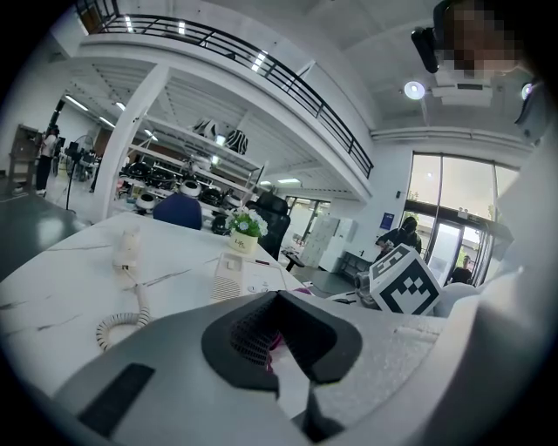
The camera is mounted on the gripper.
What's nearer the camera in this picture, pixel (x=286, y=218) or pixel (x=290, y=144)?
Pixel (x=286, y=218) sits closer.
What's nearer the camera in this picture, pixel (x=220, y=139) or pixel (x=333, y=146)?
Pixel (x=333, y=146) sits closer.
What's nearer the camera in this picture, pixel (x=298, y=132) or pixel (x=324, y=290)?
Pixel (x=298, y=132) sits closer.
Could you estimate how far pixel (x=367, y=267) is from the camera?
It's roughly 3.08 m from the lens.
